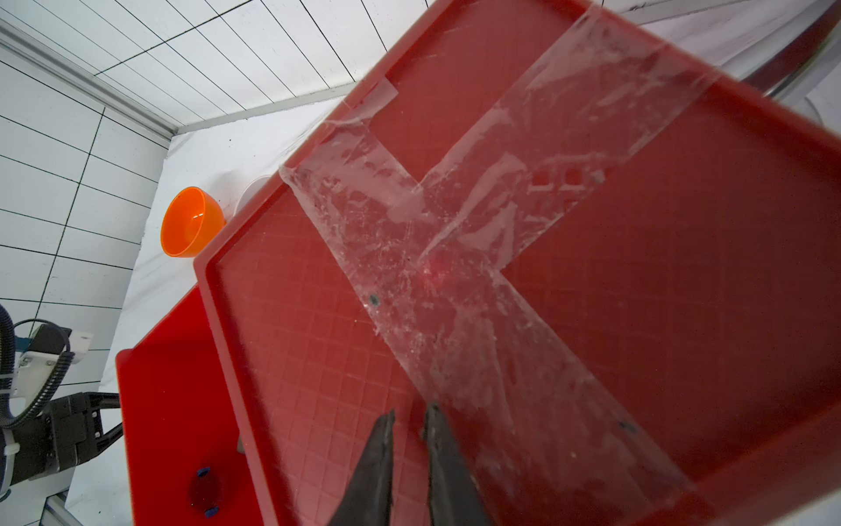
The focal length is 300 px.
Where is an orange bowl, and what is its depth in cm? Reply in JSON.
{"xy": [182, 229], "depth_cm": 50.7}
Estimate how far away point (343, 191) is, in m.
0.137
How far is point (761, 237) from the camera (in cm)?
8.0
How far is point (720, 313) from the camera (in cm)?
7.9
